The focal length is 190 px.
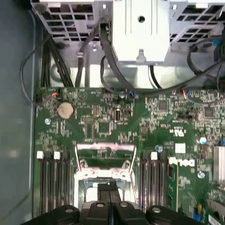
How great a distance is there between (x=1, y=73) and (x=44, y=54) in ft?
0.34

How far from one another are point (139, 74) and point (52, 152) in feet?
0.50

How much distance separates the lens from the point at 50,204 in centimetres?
22.6

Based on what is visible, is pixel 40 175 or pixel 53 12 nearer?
pixel 53 12

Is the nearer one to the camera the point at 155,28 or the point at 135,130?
the point at 155,28

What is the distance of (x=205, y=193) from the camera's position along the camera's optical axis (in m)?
0.24

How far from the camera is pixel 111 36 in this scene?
0.539 ft

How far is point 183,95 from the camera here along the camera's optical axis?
0.24 metres

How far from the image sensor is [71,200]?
0.23m

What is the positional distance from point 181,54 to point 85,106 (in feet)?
0.49

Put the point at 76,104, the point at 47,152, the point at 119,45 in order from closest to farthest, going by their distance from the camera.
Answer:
the point at 119,45 < the point at 47,152 < the point at 76,104

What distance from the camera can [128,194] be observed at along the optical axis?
0.757ft

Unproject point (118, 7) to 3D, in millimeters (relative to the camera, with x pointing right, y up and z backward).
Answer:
(5, 90, -160)

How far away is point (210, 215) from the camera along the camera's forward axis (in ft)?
0.68

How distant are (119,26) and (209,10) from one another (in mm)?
90

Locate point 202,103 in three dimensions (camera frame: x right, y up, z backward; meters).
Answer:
(0.113, 0.011, -0.243)

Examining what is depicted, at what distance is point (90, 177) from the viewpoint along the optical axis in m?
0.23

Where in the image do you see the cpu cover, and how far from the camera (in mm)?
(103, 174), 227 mm
